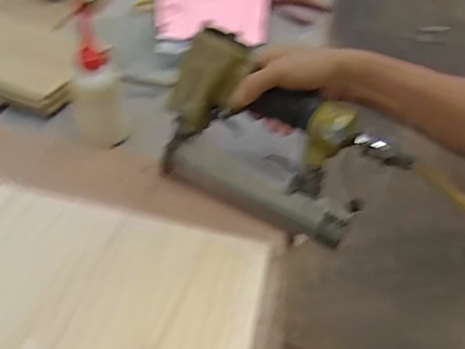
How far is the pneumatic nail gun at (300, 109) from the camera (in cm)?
45.8
